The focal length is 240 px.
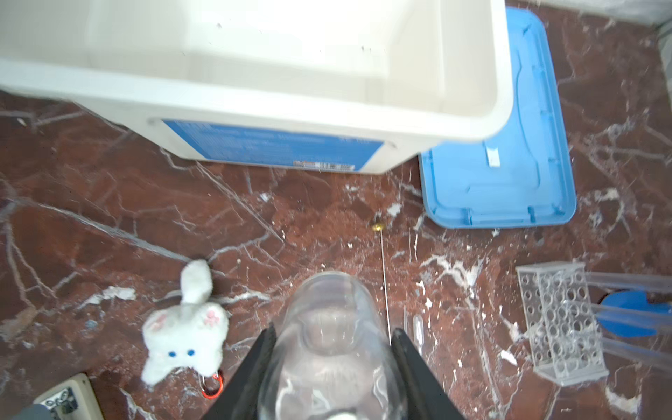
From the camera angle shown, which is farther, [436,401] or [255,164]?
[255,164]

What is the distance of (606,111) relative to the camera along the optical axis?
417 mm

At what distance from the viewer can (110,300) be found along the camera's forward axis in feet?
0.84

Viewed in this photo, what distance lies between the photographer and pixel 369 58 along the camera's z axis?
35.2cm

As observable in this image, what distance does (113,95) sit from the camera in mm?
127

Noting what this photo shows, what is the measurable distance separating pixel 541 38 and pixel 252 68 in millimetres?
476

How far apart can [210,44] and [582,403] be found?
27.01 inches

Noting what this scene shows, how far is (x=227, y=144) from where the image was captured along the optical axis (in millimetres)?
226

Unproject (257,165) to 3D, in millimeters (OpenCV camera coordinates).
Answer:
(-99, -52, 300)

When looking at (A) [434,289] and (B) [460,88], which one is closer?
(B) [460,88]

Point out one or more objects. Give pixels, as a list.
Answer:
- small clear jar (329,312)
- clear perforated rack (560,319)

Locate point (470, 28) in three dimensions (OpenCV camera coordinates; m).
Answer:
(0.113, -0.140, 0.196)

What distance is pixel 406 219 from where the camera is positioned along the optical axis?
326 millimetres

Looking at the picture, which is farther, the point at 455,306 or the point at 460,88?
the point at 455,306

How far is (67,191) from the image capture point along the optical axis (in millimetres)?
265

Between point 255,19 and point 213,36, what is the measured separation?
60mm

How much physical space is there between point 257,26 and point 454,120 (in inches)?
12.21

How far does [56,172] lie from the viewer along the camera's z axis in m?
0.27
